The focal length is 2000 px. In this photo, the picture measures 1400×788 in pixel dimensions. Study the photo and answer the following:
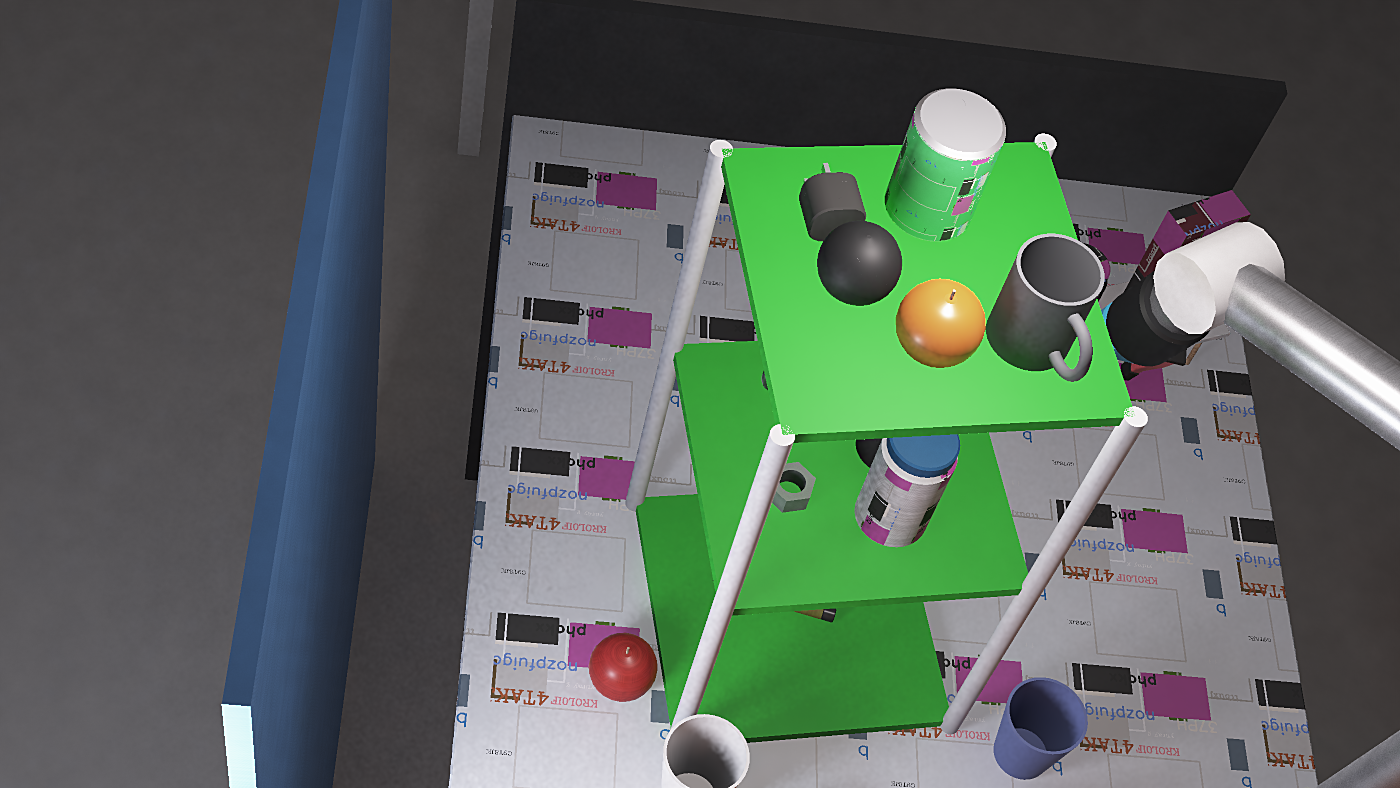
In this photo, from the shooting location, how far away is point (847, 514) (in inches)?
71.03

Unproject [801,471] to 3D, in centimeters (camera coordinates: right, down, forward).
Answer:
(9.1, 7.0, 179.8)

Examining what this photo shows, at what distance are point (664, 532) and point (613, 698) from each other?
0.209 m

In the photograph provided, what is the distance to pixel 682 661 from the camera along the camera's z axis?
2.010m

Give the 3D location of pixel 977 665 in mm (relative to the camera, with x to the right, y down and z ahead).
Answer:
(266, 260, 1912)

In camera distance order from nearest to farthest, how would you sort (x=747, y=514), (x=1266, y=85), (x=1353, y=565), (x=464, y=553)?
(x=747, y=514), (x=1266, y=85), (x=464, y=553), (x=1353, y=565)

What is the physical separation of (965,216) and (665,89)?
0.819 meters

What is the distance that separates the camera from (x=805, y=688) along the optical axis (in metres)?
2.014

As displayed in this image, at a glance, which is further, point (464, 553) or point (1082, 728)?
point (464, 553)

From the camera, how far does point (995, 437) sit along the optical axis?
2241mm

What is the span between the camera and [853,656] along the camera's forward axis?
2043 mm

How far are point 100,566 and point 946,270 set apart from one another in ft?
5.626

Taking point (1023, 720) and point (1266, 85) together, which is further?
point (1266, 85)

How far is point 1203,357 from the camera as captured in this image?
2.353 metres

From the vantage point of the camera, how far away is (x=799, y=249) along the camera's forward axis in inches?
63.17

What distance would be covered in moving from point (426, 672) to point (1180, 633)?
1.194 metres

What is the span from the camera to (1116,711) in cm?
206.8
